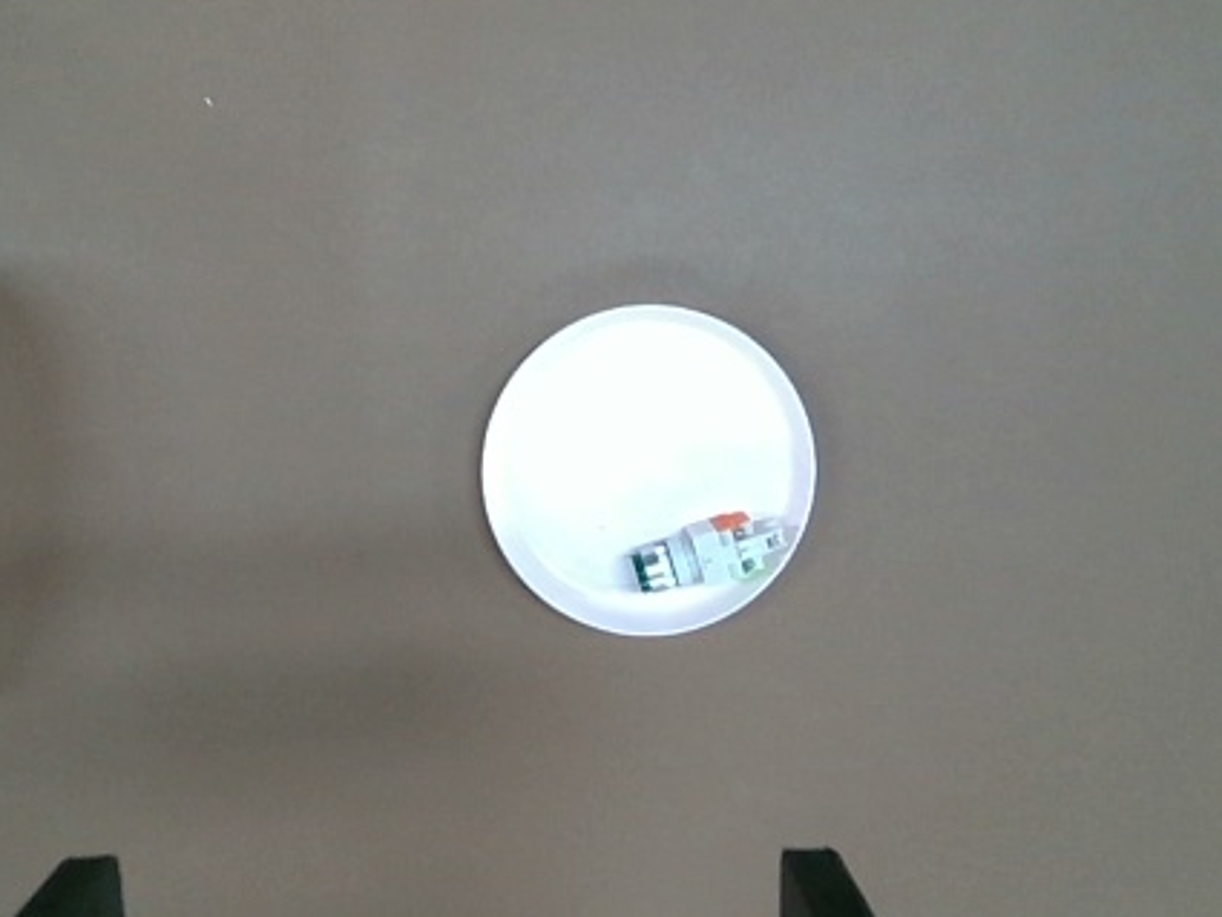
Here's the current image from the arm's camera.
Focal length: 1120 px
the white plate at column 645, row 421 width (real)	7.3 inches
